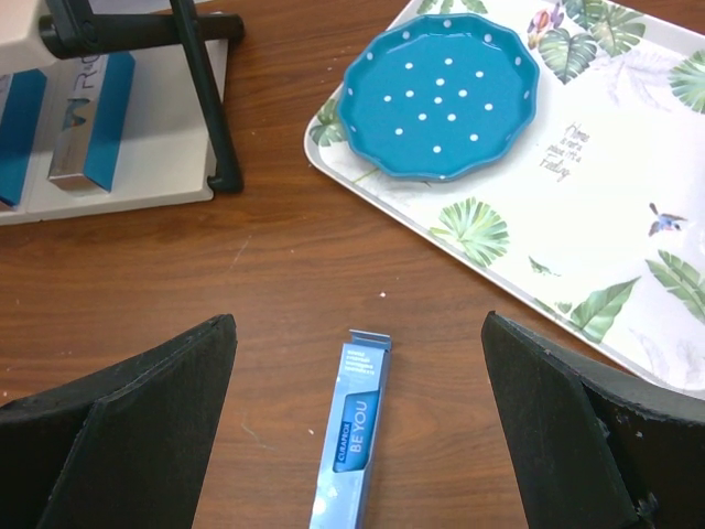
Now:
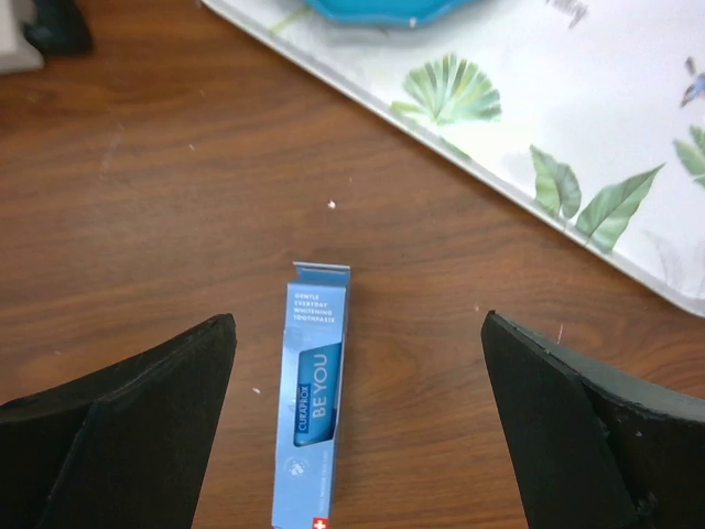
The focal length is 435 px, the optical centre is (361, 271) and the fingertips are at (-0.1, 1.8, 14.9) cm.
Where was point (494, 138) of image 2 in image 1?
[502, 253]
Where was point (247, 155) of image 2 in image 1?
[327, 258]
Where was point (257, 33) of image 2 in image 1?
[343, 182]
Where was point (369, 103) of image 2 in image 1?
[413, 226]
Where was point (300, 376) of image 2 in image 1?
[344, 414]
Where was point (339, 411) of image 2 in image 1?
[372, 452]
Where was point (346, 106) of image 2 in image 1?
[398, 229]
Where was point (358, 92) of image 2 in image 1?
[406, 219]
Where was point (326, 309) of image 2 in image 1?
[369, 364]
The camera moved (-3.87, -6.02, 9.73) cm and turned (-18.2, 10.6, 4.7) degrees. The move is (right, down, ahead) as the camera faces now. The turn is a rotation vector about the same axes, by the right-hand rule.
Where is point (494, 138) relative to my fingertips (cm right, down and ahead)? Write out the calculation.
In image 1: (502, 253)
Lens distortion: small
Without the rotation = (502, 253) rotated by (18.2, -10.6, -4.7) degrees = (415, 103)
Disparity in x = 415 - 494 = -79 px
Pixels from centre = 415 - 361 = 54 px
Depth = (focal length * move right - pixels from centre * move ahead) / disparity = (435 * (-3.87) - 54 * 9.73) / (-79) = (-1683.45 - 525.42) / (-79) = -2208.87 / (-79) = 28.0 cm
Right of the camera = (x - centre x) * depth / focal length = (494 - 361) * 28.0 / 435 = 8.6 cm
Down from the camera = (y - centre y) * depth / focal length = (138 - 271) * 28.0 / 435 = -8.6 cm
From the fingertips = (right, down, depth) - fingertips = (8.6, -8.6, 28.0) - (-0.1, 1.8, 14.9) = (8.7, -10.4, 13.1) cm
Between the fingers? no
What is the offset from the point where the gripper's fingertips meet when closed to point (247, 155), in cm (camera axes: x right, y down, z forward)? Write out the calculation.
In image 1: (327, 258)
Lens distortion: small
Without the rotation = (327, 258) rotated by (18.2, -10.6, -4.7) degrees = (231, 117)
Disparity in y = 117 - 155 = -38 px
Pixels from centre = 117 - 271 = -154 px
Depth = (focal length * move down - pixels from centre * move ahead) / disparity = (435 * (-6.02) - (-154) * 9.73) / (-38) = (-2618.7 - (-1498.42)) / (-38) = -1120.28 / (-38) = 29.5 cm
Right of the camera = (x - centre x) * depth / focal length = (247 - 361) * 29.5 / 435 = -7.7 cm
Down from the camera = (y - centre y) * depth / focal length = (155 - 271) * 29.5 / 435 = -7.9 cm
From the fingertips = (right, down, depth) - fingertips = (-7.7, -7.9, 29.5) - (-0.1, 1.8, 14.9) = (-7.6, -9.7, 14.6) cm
Between the fingers? no
